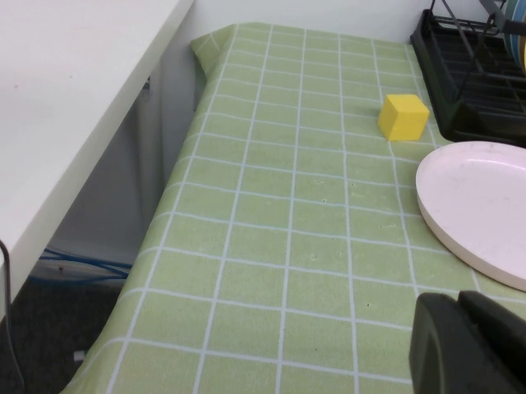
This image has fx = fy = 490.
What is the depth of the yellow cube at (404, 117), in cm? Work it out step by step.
Actual size ≈ 5.3 cm
Edges: (379, 117), (428, 117)
Apparent size = 428 − 379 = 49 px
Distance = focal length × actual size ÷ apparent size = 490 × 5.3 ÷ 49 = 53.0 cm
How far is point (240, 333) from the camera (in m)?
0.334
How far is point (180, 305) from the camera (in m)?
0.348
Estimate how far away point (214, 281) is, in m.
0.367
